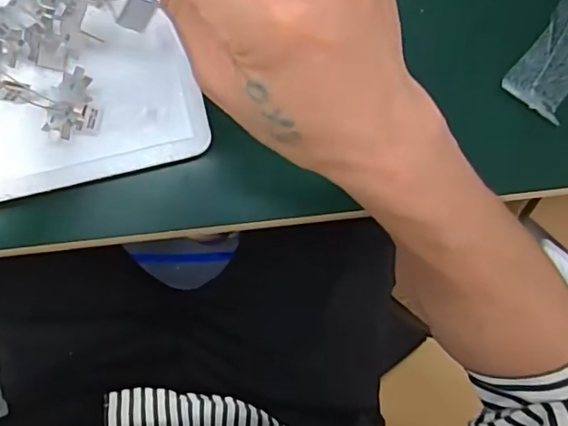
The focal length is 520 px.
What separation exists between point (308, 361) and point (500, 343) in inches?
9.03

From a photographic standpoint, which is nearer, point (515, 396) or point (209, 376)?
point (515, 396)

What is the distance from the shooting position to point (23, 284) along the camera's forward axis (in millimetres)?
510

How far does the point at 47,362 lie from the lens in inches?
19.27

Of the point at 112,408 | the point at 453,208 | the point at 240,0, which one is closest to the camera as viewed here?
the point at 240,0

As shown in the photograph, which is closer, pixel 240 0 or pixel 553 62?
pixel 240 0

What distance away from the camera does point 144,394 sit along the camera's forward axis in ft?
1.41

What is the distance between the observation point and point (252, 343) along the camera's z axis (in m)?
0.50

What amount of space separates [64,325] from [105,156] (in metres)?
0.28

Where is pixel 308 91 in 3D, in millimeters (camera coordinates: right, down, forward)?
(8, -41, 173)

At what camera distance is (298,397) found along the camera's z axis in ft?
1.62

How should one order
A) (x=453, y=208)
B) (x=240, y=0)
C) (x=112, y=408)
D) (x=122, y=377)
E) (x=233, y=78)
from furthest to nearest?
(x=122, y=377), (x=112, y=408), (x=453, y=208), (x=233, y=78), (x=240, y=0)

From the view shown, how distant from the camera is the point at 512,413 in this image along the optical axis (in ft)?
1.06

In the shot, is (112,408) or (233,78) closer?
(233,78)

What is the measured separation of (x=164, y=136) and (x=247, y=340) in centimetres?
26.8

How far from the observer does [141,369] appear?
1.575 ft

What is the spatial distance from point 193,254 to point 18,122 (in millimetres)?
579

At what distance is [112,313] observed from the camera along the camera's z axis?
506 mm

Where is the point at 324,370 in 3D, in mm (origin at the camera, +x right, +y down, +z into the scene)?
(33, 138, 500)

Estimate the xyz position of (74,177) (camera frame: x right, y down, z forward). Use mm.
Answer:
(-118, -20, 282)

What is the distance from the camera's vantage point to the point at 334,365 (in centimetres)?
50.2

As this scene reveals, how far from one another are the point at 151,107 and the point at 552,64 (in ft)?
0.83

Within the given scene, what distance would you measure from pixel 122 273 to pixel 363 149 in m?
0.38
